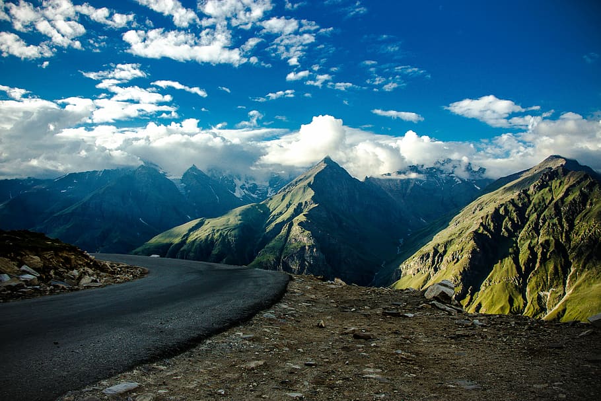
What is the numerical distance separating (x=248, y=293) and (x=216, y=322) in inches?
278

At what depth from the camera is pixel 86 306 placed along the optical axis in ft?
51.7

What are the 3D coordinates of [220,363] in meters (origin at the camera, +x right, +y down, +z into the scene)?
(-2.14, 4.37, 8.75)

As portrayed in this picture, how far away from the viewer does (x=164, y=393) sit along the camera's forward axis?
683 centimetres

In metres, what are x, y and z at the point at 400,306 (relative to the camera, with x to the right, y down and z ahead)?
(5.31, 5.64, 17.23)

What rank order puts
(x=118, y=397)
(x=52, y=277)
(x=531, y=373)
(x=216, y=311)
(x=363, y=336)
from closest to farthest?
(x=118, y=397), (x=531, y=373), (x=363, y=336), (x=216, y=311), (x=52, y=277)

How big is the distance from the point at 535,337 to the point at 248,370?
30.5 feet

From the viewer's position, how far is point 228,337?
1105 cm

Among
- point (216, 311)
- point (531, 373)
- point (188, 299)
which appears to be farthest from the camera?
point (188, 299)

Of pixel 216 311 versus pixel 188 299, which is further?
pixel 188 299

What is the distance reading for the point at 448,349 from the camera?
10328mm

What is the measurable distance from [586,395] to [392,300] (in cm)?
1246

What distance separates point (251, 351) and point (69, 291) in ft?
59.3

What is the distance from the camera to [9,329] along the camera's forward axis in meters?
11.3

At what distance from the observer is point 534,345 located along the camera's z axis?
9.95 metres

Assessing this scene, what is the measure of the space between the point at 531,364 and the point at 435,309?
813 centimetres

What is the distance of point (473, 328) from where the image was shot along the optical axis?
12477mm

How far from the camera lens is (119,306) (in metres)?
15.7

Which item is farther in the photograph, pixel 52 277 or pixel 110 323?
pixel 52 277

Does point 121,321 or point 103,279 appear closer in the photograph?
point 121,321

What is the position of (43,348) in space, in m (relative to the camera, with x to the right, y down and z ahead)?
(-7.38, 4.26, 9.35)

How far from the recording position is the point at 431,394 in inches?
275

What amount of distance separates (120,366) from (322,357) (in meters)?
5.34
